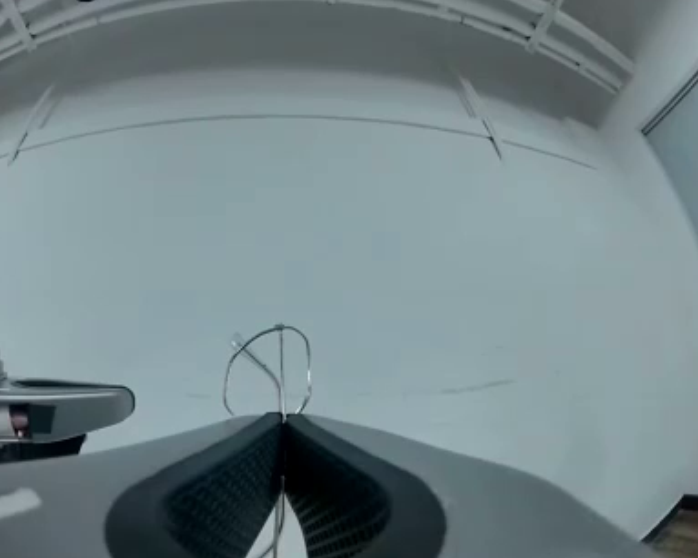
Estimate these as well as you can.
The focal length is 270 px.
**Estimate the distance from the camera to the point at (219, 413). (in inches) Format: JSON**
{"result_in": 24.8}

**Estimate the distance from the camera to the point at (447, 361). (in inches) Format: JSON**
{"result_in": 32.0}

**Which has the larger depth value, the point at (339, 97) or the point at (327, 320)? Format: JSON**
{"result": "point at (339, 97)"}

